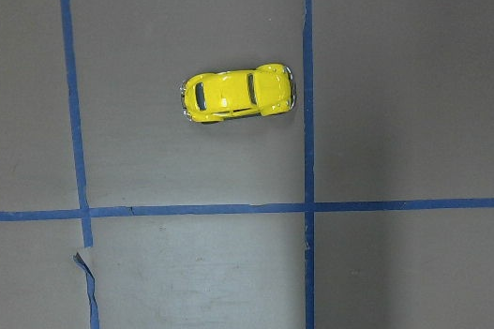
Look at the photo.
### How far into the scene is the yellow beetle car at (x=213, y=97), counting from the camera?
Its depth is about 0.419 m.

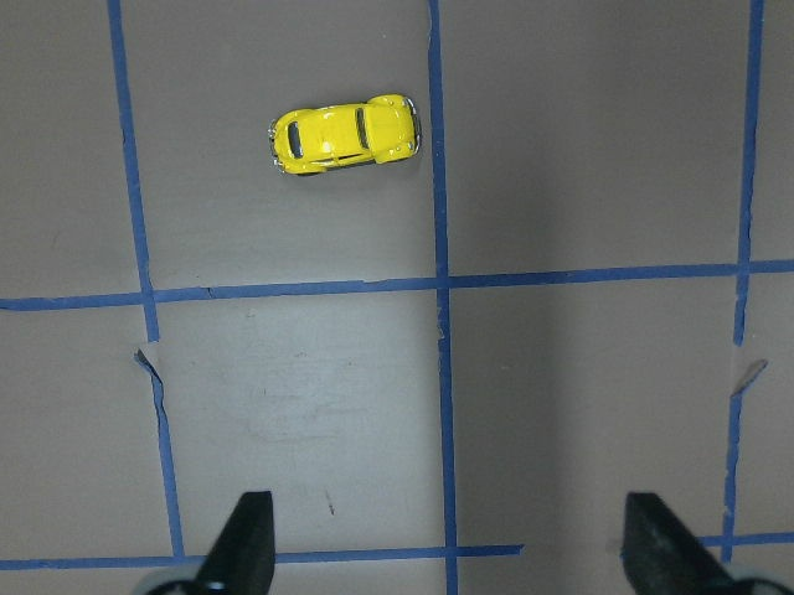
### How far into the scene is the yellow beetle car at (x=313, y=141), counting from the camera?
Its depth is about 0.419 m.

